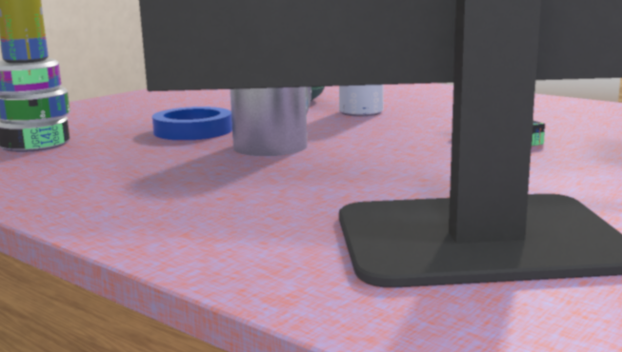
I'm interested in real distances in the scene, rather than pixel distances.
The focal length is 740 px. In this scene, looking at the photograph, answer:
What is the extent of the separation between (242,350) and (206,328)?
0.114ft

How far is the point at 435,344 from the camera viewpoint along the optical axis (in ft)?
1.44

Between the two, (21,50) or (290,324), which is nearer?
(290,324)

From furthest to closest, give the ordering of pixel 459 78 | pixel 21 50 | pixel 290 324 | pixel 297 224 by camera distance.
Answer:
pixel 21 50
pixel 297 224
pixel 459 78
pixel 290 324

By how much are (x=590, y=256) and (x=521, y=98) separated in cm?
12.7

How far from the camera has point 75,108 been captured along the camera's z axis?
46.76 inches

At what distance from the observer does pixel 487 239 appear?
0.57 metres

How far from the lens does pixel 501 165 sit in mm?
553

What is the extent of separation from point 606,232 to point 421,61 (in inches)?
8.01

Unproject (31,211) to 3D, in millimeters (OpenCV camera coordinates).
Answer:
(-260, 33, 701)

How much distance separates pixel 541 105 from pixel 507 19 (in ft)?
2.15

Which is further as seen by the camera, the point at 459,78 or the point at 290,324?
the point at 459,78

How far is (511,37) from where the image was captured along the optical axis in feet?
1.73

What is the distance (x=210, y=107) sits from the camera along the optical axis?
1046 millimetres

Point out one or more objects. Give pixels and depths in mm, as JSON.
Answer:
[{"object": "can", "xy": [32, 135], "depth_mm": 916}]

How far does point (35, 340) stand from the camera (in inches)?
85.79

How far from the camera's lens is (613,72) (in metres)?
0.57

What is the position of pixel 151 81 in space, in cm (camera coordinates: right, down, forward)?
(-11.5, -6.9, 54.6)
